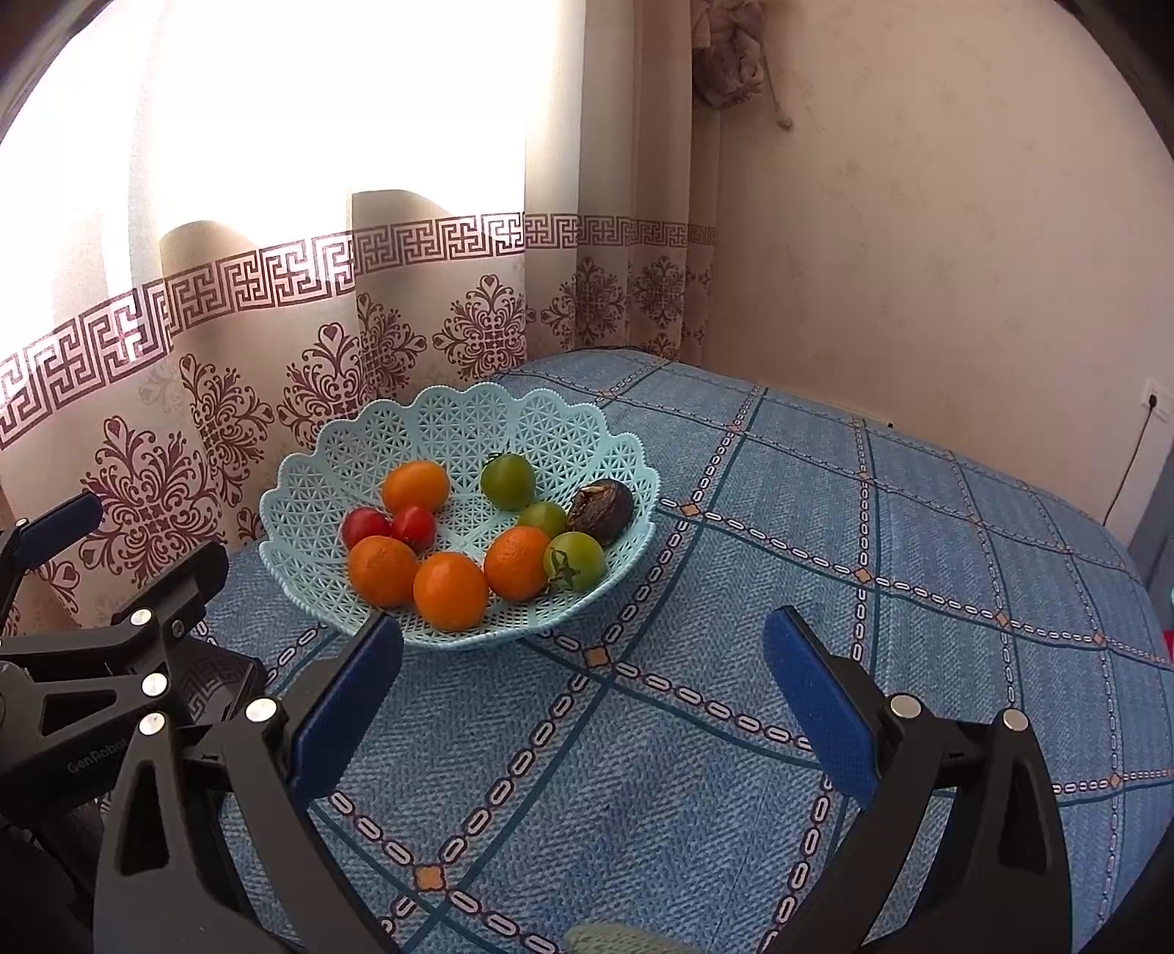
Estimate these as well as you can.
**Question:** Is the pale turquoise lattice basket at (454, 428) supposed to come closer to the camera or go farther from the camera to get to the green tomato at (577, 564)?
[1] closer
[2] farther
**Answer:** 1

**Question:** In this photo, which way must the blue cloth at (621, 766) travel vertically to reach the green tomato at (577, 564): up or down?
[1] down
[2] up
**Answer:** 2

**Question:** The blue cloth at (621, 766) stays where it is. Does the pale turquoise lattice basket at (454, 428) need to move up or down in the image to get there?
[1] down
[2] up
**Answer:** 1

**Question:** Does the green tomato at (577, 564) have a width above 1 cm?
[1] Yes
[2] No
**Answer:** 1

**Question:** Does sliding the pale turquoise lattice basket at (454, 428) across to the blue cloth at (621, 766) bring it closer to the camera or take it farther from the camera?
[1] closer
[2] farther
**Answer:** 1

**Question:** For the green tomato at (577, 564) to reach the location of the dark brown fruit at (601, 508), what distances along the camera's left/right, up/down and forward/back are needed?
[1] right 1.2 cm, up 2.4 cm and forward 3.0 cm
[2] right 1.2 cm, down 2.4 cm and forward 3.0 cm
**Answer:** 1

